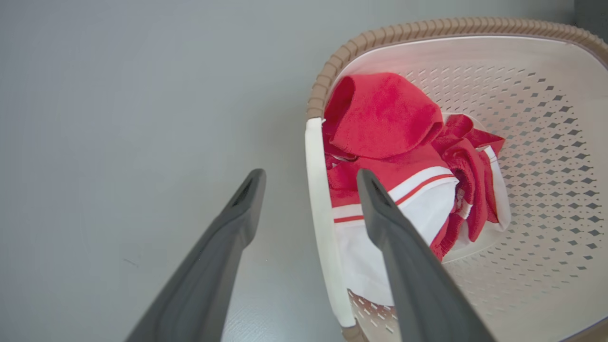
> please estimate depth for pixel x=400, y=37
~15.7 cm
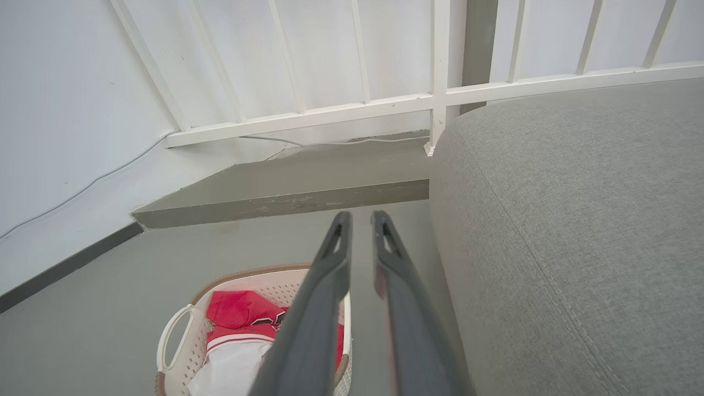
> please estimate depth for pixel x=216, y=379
~40.3 cm
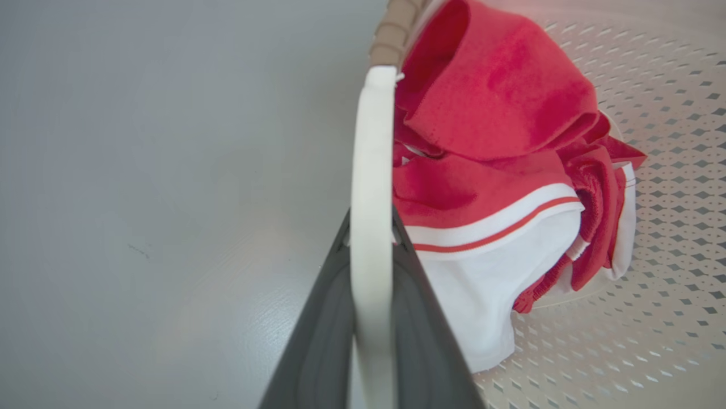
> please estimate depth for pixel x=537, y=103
~13.4 cm
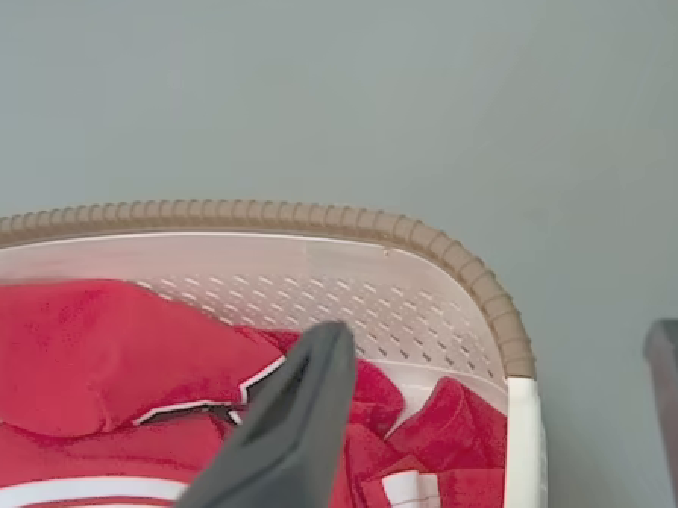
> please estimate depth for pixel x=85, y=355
~30.5 cm
